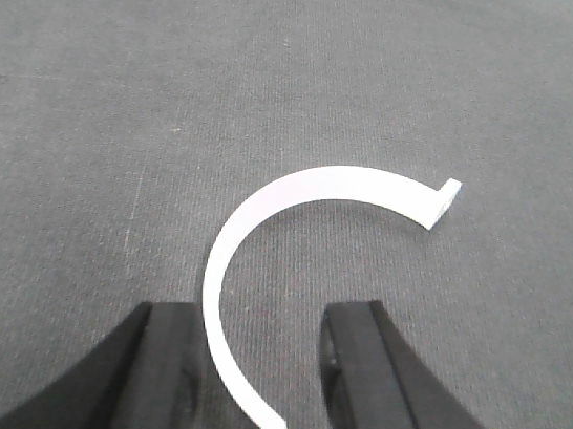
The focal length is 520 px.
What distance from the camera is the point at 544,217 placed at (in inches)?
13.61

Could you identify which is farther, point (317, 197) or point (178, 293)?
point (317, 197)

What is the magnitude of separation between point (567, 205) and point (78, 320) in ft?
1.02

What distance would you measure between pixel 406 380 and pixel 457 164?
30.0cm

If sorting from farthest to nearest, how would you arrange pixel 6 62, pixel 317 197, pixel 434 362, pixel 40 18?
1. pixel 40 18
2. pixel 6 62
3. pixel 317 197
4. pixel 434 362

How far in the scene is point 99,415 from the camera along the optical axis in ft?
0.23

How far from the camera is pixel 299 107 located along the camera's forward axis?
370 mm

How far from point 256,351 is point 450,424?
20.5 centimetres

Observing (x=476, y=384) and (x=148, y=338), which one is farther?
(x=476, y=384)

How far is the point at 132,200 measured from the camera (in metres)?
0.31

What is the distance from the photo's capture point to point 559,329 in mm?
303

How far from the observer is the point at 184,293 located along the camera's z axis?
283 millimetres

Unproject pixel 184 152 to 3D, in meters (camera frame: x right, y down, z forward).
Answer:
(-0.067, -0.041, 0.334)

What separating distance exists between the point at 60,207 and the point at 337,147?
182 millimetres

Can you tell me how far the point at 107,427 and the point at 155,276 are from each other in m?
0.22

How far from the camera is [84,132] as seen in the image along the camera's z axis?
0.33m

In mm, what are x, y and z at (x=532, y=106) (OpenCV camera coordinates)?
(187, -83, 404)

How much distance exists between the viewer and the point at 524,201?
35.1cm

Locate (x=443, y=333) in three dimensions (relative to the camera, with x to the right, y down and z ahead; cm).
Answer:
(8.5, 6.4, 29.2)

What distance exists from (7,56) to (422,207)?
1.009 feet

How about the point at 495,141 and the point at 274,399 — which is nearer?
the point at 274,399

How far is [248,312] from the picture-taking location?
0.924 ft

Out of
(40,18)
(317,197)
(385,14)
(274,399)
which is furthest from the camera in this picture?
(385,14)
